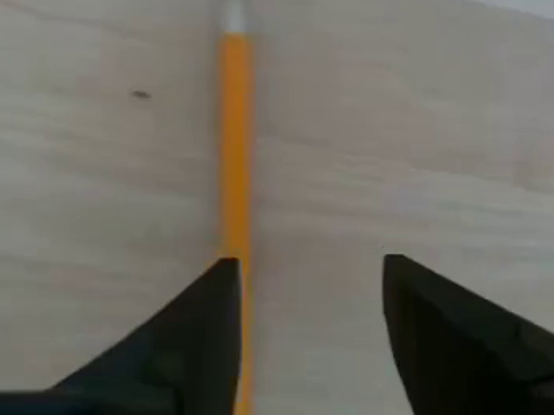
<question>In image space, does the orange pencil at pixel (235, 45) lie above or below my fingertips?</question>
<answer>Above.</answer>
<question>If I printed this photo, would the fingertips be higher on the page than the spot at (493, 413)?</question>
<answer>Yes.</answer>
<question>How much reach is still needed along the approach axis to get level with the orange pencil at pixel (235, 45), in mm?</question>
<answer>44 millimeters.</answer>
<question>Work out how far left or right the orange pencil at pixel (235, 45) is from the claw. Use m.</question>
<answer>Left: 0.017 meters.</answer>
